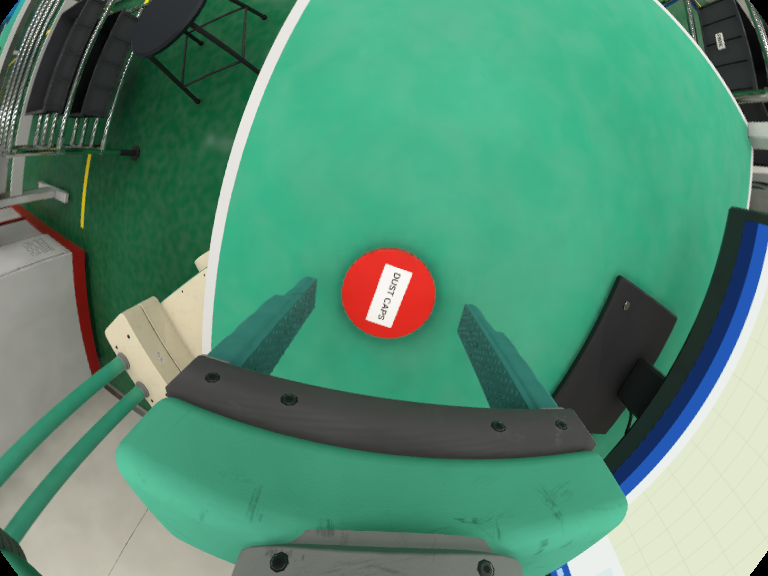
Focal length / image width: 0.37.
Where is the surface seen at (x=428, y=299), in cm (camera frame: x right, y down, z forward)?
(3.6, 0.9, 22.4)

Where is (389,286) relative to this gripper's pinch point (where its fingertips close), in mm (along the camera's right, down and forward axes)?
(0, -15, 14)

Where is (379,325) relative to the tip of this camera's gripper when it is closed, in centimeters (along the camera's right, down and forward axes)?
(-0.8, 1.8, 2.5)

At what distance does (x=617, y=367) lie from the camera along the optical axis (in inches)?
9.67

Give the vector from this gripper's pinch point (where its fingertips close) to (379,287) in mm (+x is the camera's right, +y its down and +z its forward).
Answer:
(-7, -14, 14)

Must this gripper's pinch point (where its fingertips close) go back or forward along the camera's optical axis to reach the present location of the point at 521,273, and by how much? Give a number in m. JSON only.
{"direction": "forward", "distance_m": 0.021}

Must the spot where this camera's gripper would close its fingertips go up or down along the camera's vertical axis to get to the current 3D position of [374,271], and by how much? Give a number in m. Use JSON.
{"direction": "up", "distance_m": 0.026}

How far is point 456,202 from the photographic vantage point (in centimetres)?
21.3

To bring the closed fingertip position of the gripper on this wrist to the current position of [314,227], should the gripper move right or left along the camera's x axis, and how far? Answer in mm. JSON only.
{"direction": "left", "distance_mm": 61}

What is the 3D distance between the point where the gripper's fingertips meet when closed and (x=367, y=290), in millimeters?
26

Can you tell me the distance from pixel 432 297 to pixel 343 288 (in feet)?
0.236

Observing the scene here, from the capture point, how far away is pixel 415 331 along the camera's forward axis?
0.816ft

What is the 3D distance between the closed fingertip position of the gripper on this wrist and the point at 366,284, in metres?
0.028

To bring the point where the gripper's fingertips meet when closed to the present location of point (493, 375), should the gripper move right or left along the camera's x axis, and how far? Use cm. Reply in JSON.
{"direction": "right", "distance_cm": 5.3}

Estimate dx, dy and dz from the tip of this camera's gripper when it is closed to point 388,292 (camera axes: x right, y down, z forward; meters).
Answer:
(0.000, -0.010, 0.015)

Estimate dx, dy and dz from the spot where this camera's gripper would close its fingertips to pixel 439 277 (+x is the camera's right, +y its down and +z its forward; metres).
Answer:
(0.043, -0.022, 0.025)

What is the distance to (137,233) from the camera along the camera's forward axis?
102.1cm

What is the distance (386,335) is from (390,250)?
7.2 cm

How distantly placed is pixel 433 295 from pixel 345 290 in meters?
0.071

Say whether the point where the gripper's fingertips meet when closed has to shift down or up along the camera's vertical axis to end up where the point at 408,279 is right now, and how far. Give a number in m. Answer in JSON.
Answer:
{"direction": "up", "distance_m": 0.020}
